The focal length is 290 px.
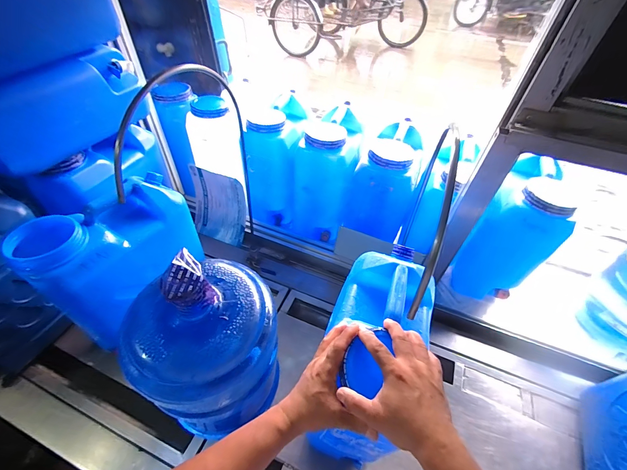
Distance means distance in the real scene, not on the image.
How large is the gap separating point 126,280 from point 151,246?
3.47 inches

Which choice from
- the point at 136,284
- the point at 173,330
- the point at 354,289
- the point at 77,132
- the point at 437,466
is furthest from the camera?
the point at 77,132

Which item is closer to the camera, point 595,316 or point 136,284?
point 136,284

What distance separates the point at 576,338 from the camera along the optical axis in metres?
1.03

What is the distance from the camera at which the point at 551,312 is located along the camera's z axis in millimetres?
1120

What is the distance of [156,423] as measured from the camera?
769mm

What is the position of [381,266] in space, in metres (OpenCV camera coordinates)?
(0.125, 0.058, 0.542)

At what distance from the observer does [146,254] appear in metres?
0.66

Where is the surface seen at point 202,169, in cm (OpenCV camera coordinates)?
(-39.4, -23.2, 104.0)

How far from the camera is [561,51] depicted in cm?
43.8

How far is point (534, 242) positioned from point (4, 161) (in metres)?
1.23

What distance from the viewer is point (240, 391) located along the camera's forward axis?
1.726 ft

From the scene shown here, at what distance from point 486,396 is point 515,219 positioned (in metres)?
0.49

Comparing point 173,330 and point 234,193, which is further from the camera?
point 234,193

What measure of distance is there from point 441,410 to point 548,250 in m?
0.64

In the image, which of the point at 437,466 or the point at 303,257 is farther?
the point at 303,257

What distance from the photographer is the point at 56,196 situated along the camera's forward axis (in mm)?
705

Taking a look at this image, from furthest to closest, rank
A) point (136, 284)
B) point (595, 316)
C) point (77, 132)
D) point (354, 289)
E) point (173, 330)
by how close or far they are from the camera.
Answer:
point (595, 316) → point (77, 132) → point (136, 284) → point (354, 289) → point (173, 330)

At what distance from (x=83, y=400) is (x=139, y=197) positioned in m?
0.56

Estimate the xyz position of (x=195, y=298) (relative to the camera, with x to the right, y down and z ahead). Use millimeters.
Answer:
(-173, 93, 433)

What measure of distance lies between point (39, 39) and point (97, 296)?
0.75m

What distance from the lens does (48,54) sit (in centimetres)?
78.8

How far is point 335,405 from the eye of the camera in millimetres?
383
